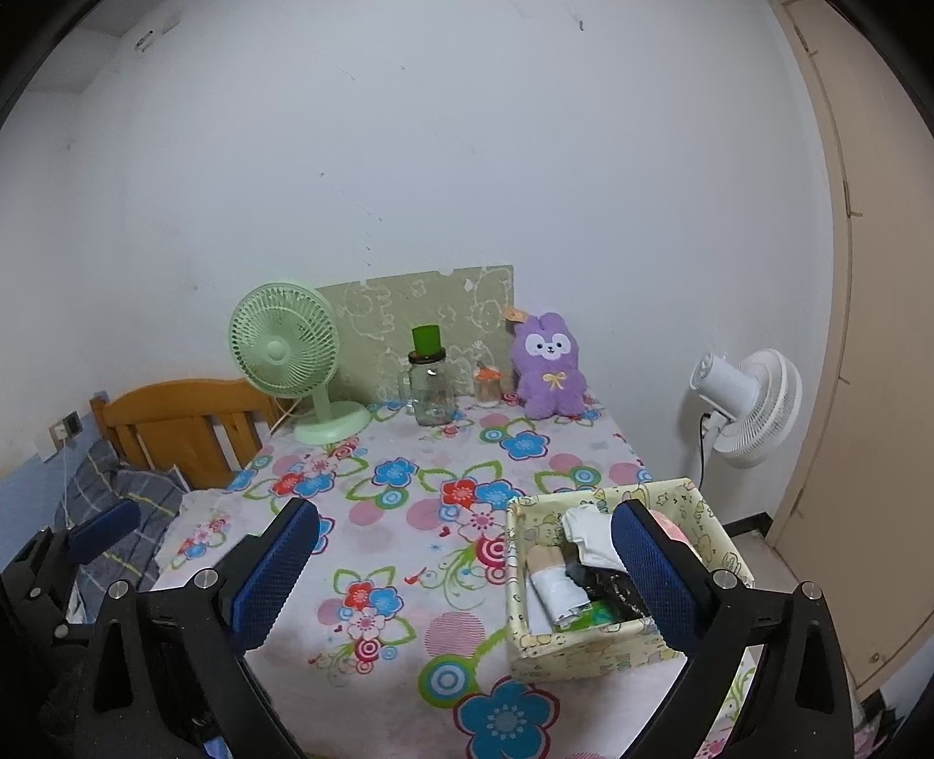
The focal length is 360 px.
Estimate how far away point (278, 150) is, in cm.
58.9
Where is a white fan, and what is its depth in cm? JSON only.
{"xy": [753, 396], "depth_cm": 60.3}
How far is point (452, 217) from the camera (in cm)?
67.3
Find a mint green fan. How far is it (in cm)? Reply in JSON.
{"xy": [283, 341], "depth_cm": 54.0}
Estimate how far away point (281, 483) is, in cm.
54.9
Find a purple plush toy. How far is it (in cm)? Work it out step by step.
Pixel: (553, 383)
Endpoints: (518, 371), (577, 361)
Size in the image = √((577 - 518)² + (371 - 361)²) = 60 px
True size ≈ 11.9 cm
Distance from the camera = focal length · true size / size in the image = 360 · 11.9 / 60 = 71.4 cm
